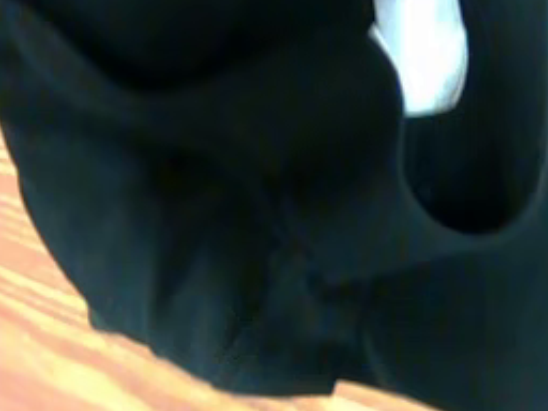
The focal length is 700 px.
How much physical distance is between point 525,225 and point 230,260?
9.5 cm

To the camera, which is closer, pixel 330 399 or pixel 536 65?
pixel 536 65

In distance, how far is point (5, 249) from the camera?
0.399 m

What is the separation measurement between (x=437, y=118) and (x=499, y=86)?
19 millimetres

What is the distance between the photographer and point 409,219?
0.610 feet

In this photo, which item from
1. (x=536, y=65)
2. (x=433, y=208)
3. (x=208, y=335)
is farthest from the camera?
(x=208, y=335)

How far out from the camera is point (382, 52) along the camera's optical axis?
0.178 metres

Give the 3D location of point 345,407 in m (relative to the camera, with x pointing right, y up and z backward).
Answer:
(0.027, -0.076, -0.254)

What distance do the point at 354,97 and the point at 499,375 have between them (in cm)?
8.6

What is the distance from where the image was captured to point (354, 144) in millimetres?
187

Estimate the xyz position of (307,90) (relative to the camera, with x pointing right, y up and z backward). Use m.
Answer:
(0.010, 0.030, -0.190)

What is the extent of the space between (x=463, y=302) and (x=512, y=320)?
0.048 feet

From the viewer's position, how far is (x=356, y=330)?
0.686 feet

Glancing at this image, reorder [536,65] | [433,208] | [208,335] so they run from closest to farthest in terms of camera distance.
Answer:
[536,65]
[433,208]
[208,335]

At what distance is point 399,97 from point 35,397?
0.339m

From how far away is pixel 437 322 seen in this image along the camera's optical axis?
19.2cm

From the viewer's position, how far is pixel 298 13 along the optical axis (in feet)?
0.618

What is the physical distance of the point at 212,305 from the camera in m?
0.224

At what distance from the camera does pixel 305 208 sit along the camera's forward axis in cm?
20.3

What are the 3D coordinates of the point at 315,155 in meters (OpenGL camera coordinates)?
(0.012, 0.014, -0.194)

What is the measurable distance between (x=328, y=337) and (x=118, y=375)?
0.587ft

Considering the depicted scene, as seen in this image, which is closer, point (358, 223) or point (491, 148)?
point (491, 148)

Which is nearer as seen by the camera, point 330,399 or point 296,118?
point 296,118
